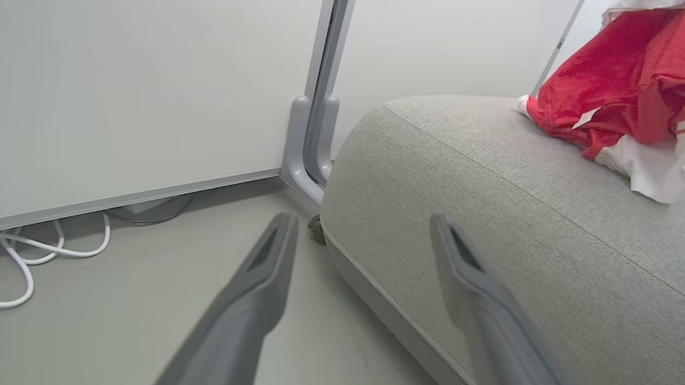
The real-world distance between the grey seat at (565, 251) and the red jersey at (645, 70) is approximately 221 mm.
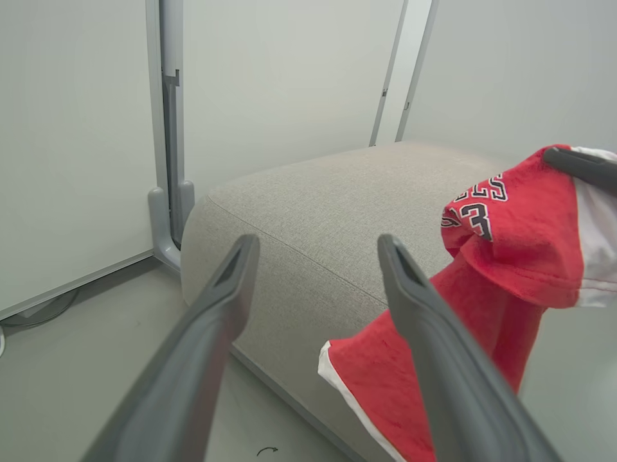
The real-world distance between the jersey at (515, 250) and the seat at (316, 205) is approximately 347 mm.
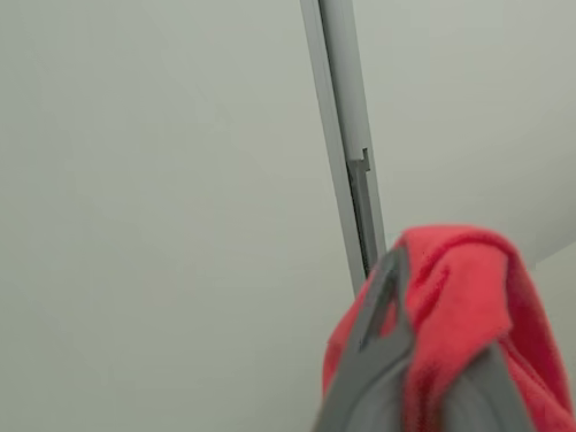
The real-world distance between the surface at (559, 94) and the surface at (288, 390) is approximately 729 mm.
